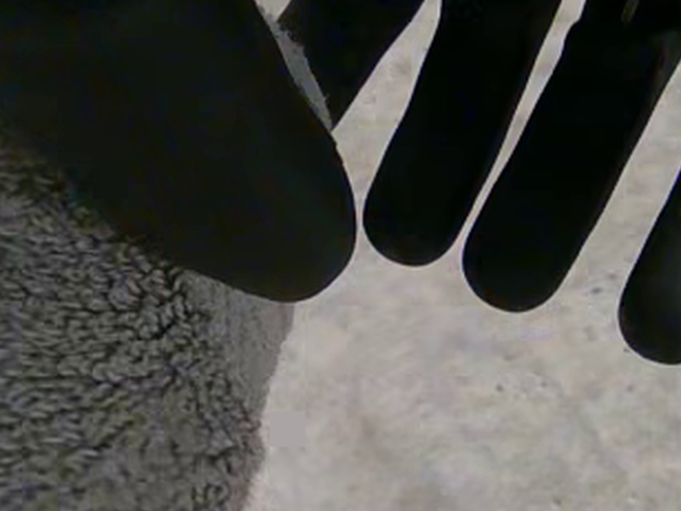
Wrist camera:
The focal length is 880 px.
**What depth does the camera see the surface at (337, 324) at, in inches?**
approximately 28.0 inches

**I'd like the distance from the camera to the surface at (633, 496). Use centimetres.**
approximately 64.5 centimetres

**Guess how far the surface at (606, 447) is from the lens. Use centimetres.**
approximately 65.2 centimetres

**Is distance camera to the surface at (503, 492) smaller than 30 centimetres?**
no

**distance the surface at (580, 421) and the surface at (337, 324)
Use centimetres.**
approximately 20.8 centimetres

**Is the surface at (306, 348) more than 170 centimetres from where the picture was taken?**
no

